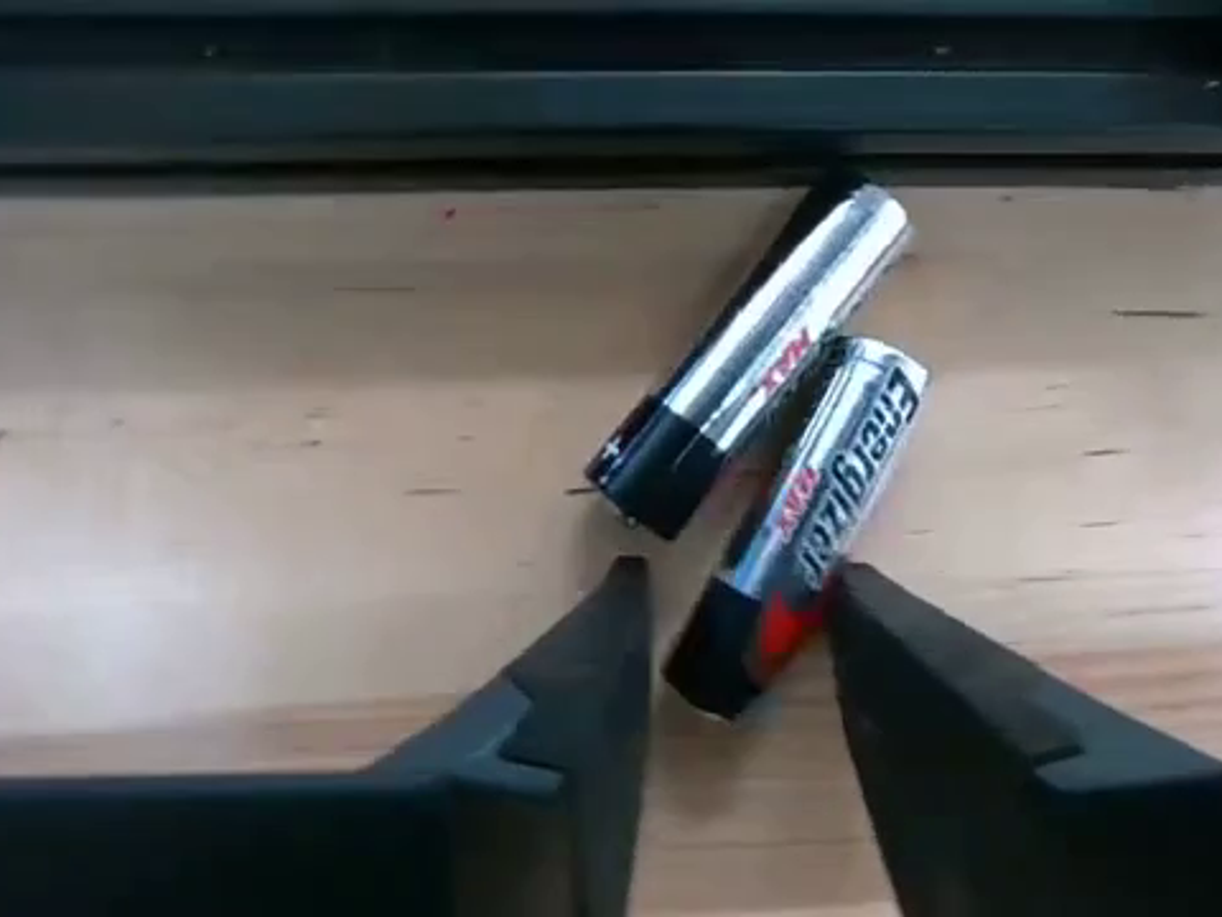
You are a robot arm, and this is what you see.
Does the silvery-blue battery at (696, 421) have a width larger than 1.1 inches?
no
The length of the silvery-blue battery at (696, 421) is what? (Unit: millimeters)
46
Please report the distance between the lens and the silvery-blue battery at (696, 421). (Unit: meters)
0.088
